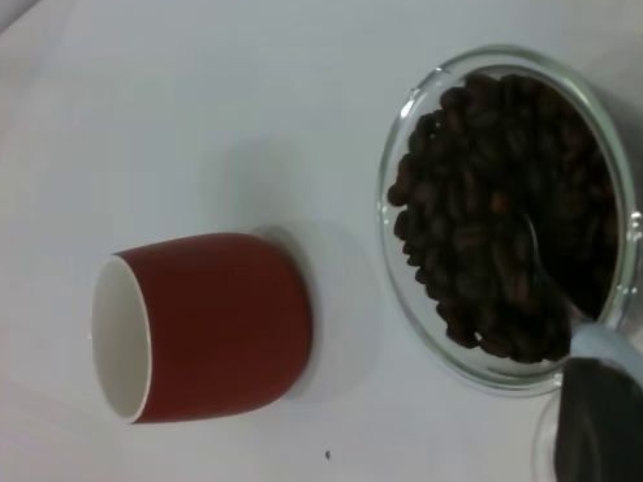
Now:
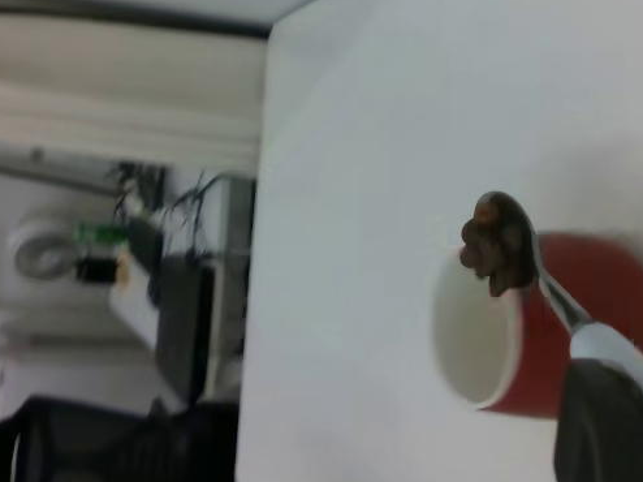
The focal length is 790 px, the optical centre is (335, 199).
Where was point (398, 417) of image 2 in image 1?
[125, 447]
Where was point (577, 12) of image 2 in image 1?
[215, 21]
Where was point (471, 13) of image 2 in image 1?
[137, 30]
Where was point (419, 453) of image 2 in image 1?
[145, 480]
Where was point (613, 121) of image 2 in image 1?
[253, 123]
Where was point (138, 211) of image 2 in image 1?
out of view
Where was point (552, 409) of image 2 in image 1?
[205, 410]
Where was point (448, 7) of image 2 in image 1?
[118, 25]
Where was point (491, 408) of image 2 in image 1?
[140, 420]
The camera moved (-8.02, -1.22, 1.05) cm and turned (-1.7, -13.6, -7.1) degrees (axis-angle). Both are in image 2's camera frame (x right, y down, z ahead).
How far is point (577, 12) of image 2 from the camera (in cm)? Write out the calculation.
Same point in image 1: (215, 21)
Lens distortion: small
Without the rotation = (215, 21) rotated by (1.7, 13.6, 7.1) degrees = (427, -5)
Disparity in x = 427 − 577 = -150 px
Pixels from centre = 427 − 335 = 92 px
Depth = (focal length × move right − pixels from centre × move ahead) ÷ disparity = (790 × (-8.02) − 92 × 1.05) ÷ (-150) = (-6335.8 − 96.6) ÷ (-150) = -6432.4 ÷ (-150) = 42.9 cm
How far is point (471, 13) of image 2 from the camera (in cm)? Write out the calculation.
Same point in image 1: (137, 30)
Lens distortion: small
Without the rotation = (137, 30) rotated by (1.7, 13.6, 7.1) degrees = (351, -1)
Disparity in x = 351 − 471 = -120 px
Pixels from centre = 351 − 335 = 16 px
Depth = (focal length × move right − pixels from centre × move ahead) ÷ disparity = (790 × (-8.02) − 16 × 1.05) ÷ (-120) = (-6335.8 − 16.8) ÷ (-120) = -6352.6 ÷ (-120) = 52.9 cm
